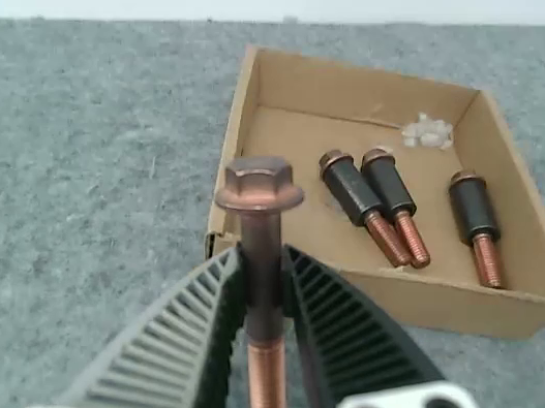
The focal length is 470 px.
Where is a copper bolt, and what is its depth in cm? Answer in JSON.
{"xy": [381, 230], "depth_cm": 23.4}
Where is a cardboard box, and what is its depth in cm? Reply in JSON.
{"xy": [300, 106], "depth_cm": 30.6}
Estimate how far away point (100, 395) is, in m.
0.079
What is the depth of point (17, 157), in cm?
24.2
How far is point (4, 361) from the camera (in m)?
0.171
